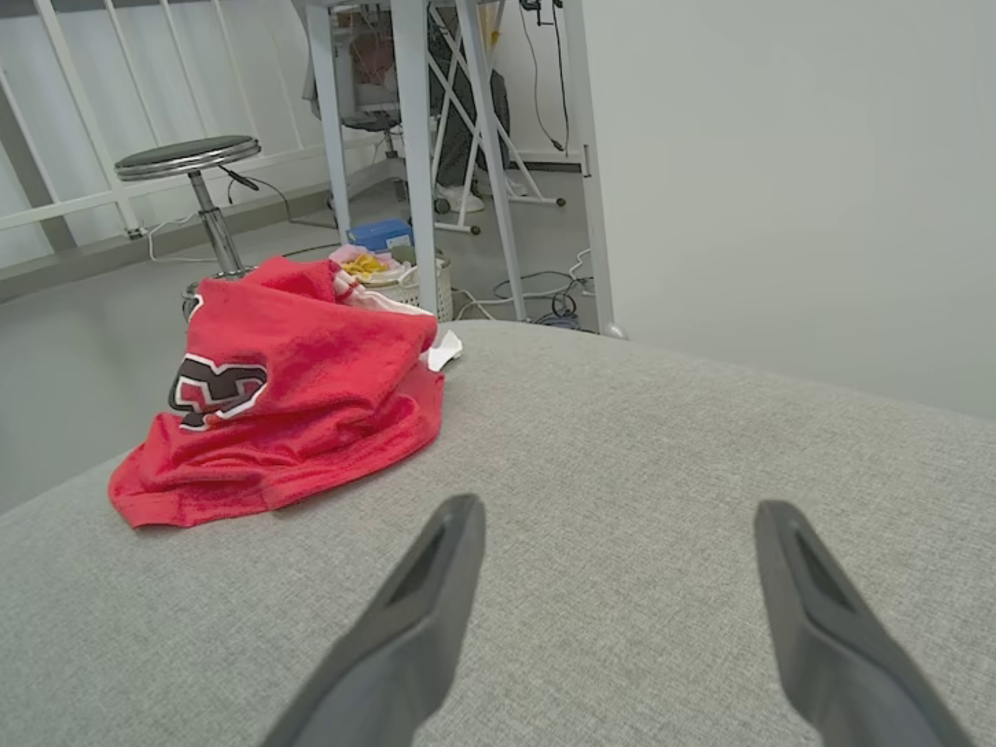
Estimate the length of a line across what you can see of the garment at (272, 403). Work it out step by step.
True span ≈ 12.9 cm
Endpoints: (246, 276), (292, 502)
Span in the image = √((292 − 246)² + (502 − 276)²) = 231 px
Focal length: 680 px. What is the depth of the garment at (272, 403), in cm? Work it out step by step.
Distance from the camera = focal length × true span / span in the image = 680 × 12.9 / 231 = 38.0 cm
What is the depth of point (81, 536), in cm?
37.9
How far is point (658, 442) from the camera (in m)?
0.371
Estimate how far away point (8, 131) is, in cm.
216.1
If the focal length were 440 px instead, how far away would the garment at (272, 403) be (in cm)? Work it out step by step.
Distance from the camera = focal length × true span / span in the image = 440 × 12.9 / 231 = 24.6 cm
